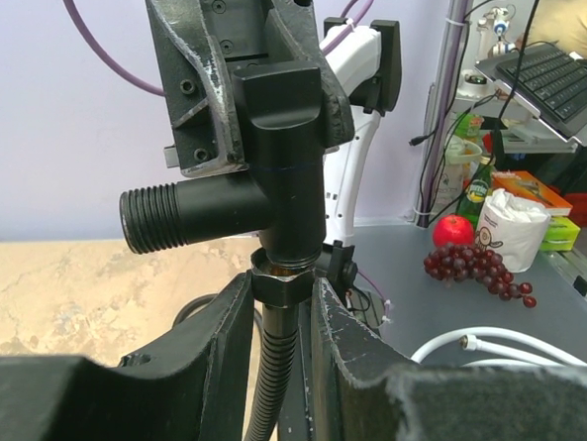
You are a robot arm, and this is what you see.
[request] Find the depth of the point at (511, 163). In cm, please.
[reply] ~125 cm
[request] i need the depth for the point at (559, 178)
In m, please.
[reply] ~1.46 m
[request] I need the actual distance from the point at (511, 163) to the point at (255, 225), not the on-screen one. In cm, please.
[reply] ~137 cm
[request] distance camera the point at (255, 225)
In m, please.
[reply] ~0.12 m
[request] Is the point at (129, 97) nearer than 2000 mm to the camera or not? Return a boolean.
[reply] true
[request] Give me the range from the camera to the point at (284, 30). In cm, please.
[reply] ~14 cm
